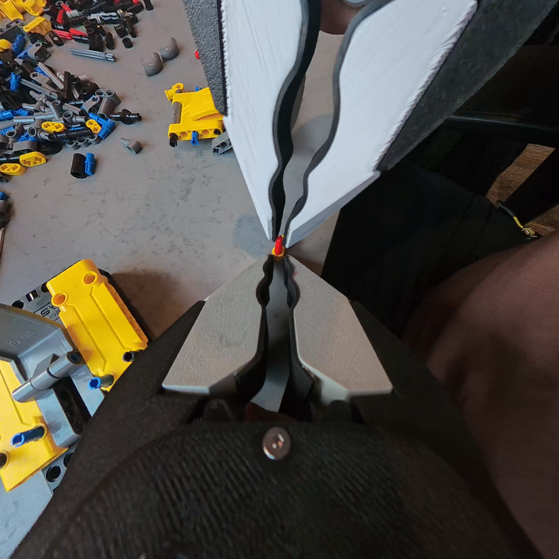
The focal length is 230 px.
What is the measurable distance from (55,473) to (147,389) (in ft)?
0.307

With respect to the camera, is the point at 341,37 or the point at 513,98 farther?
the point at 341,37

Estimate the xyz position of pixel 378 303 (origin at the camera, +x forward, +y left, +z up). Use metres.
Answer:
(0.238, -0.100, -0.024)

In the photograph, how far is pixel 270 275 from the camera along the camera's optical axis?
0.127 metres

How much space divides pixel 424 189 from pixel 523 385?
0.698ft

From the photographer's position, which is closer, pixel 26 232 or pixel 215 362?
pixel 215 362

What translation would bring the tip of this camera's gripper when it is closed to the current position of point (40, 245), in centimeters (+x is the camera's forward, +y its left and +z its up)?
(0.7, 16.2, 0.8)

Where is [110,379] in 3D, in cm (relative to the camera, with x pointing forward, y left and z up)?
(10.3, 7.5, -4.4)

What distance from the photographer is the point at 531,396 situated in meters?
0.115

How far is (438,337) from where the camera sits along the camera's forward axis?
0.172 meters

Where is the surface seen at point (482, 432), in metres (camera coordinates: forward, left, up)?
(0.126, -0.109, -0.082)

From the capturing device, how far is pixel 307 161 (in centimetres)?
17.7

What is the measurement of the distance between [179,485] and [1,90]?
12.08 inches

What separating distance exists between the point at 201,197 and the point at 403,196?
0.215 meters

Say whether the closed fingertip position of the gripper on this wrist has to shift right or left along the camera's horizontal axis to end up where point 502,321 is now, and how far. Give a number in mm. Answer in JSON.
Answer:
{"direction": "right", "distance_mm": 132}

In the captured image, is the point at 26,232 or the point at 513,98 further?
the point at 513,98

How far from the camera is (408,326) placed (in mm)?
221

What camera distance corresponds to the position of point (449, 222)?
0.820 ft

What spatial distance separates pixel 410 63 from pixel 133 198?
17.6 cm

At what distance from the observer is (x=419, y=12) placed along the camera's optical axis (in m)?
0.055

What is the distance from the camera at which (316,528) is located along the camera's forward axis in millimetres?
39

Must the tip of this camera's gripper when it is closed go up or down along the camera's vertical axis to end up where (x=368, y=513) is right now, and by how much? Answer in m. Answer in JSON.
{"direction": "down", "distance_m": 0.056}

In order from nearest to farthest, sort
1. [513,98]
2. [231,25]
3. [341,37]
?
[231,25] < [513,98] < [341,37]

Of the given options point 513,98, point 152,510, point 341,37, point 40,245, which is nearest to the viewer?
point 152,510

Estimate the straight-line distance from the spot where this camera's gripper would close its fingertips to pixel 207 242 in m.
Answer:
0.050

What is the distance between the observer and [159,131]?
18.6 cm

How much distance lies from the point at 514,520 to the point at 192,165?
217 millimetres
